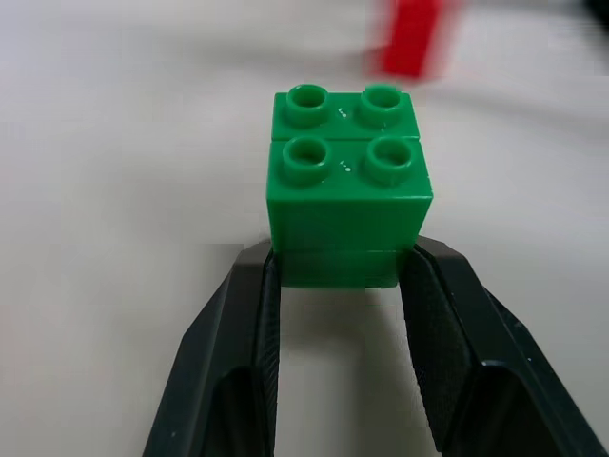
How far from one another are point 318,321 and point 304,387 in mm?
16

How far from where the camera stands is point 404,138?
0.280 ft

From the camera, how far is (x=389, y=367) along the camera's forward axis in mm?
92

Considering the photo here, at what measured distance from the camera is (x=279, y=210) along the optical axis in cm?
7.9

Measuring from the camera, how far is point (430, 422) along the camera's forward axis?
0.256 feet

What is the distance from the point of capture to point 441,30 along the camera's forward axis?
0.554ft

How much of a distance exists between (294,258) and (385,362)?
3.4cm

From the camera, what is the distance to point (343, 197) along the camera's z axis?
76 mm

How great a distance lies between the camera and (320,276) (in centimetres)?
9.9

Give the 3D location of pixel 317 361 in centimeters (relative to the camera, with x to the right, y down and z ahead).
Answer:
(0.3, 3.3, 9.3)

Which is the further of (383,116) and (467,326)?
(383,116)

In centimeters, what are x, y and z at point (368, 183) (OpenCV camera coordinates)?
(1.3, -1.0, 7.8)

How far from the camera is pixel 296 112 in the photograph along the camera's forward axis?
8.6 centimetres

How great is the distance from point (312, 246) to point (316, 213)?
0.036 feet

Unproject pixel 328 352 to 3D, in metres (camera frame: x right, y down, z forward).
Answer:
(0.006, 0.031, 0.094)

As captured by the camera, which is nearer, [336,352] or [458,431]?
[458,431]

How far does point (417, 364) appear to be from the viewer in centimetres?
8.8

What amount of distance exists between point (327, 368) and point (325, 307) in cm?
1.5

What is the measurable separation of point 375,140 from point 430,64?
0.418 ft

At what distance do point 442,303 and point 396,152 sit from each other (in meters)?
0.03
